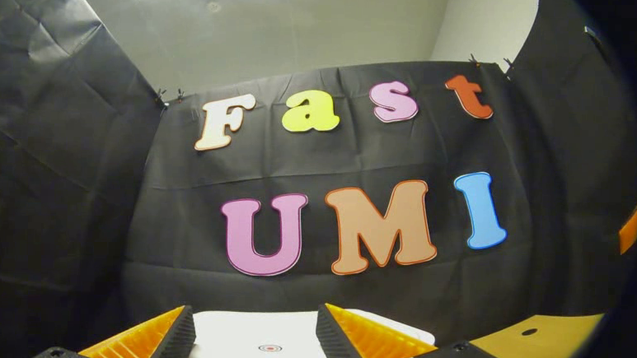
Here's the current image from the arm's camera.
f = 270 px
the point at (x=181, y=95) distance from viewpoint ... 117 centimeters
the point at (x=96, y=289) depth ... 55 centimeters
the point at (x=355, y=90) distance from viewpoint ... 101 centimeters
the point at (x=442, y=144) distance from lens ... 86 centimeters
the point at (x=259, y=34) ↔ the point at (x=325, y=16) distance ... 53 centimeters
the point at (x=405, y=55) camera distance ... 200 centimeters
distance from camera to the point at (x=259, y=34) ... 168 centimeters
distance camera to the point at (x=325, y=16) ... 159 centimeters
